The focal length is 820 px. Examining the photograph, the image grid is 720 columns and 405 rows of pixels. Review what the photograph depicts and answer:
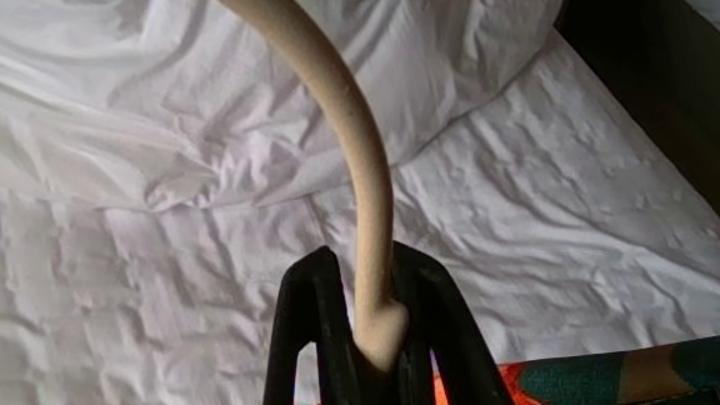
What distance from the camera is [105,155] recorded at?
98.5 centimetres

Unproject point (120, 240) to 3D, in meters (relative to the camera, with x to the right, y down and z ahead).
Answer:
(-0.300, 0.046, 0.987)

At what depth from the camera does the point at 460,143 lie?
1120mm

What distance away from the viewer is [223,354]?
87.6cm

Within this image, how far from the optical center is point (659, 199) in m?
1.057

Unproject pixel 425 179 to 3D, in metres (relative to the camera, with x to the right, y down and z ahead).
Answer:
(0.078, -0.028, 1.075)

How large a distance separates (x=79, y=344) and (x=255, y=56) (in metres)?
0.379

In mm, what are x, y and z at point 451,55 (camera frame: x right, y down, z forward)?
(109, -182, 1073)

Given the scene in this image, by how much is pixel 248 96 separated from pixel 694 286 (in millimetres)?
557

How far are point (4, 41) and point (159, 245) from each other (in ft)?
0.964

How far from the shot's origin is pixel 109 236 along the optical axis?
0.990m

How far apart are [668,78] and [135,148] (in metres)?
1.469

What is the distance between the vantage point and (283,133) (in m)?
0.997

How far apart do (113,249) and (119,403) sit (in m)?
0.221

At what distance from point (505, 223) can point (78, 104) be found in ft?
1.742

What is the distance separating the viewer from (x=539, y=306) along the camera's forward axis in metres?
0.930

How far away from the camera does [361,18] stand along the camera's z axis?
0.984 metres

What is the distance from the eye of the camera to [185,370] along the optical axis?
85.8cm
